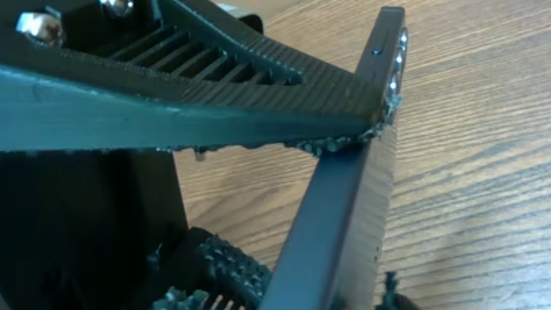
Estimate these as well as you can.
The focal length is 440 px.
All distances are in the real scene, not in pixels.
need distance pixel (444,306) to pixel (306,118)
About 23.3 centimeters, straight-line.
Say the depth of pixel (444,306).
Close to 26.3 centimeters.
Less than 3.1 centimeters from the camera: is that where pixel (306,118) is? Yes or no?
no
